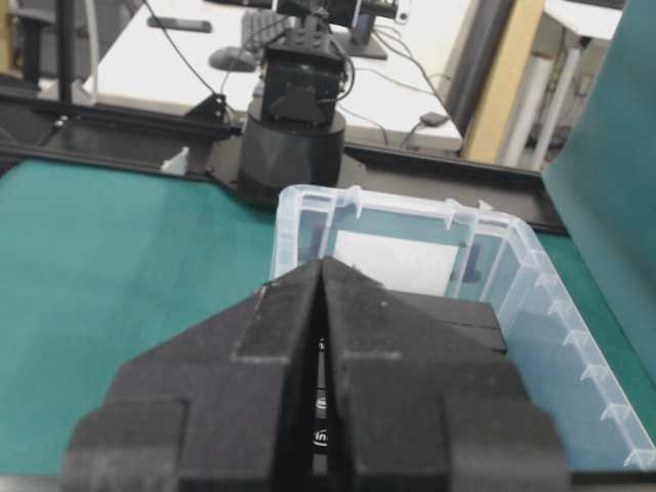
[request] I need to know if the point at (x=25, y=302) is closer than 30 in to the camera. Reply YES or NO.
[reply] YES
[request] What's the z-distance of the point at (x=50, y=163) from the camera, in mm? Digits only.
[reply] 728
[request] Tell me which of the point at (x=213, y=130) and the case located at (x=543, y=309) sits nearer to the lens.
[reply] case located at (x=543, y=309)
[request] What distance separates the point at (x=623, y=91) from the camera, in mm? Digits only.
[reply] 670
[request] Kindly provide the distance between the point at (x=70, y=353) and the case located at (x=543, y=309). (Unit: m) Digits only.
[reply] 0.327
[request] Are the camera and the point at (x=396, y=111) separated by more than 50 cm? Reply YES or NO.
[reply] YES
